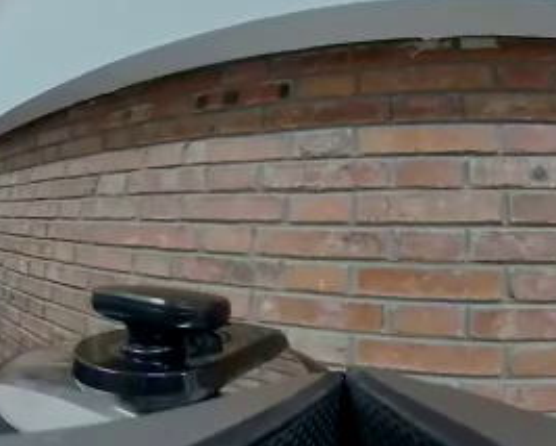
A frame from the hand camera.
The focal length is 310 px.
From the viewpoint, pixel x=159, y=267 is farther than pixel x=352, y=113 by approximately 14.3 cm.
As far as I can tell, pixel x=444, y=32 is 41.8 cm from the camera.
The direct distance between pixel x=554, y=353 and pixel x=111, y=121 works out to 108.3 cm.
From where the picture was taken, pixel x=300, y=286 is about 52.2 cm away.
Comparing how far pixel x=554, y=353 and pixel x=273, y=171 are from the camera, the nearer is pixel x=554, y=353.
The distance separating pixel x=352, y=113 and pixel x=300, y=286 is roughly 31.1 cm.
The vector from pixel x=273, y=171 to pixel x=159, y=267 has a length of 31.8 cm.
The range from the camera to pixel x=111, y=121 is 81.1 cm.
